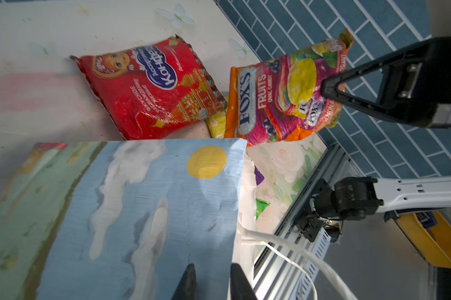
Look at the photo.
### Distance of the large red packet at pixel (x=153, y=85) from the lens? I need it in cm. Answer in a sentence.
It's 32.5 centimetres away.

### Tell me whether the hand should shift up or down, as the wrist camera sees it, to point at the large red packet at pixel (x=153, y=85). Answer in a sentence.
Move the hand up.

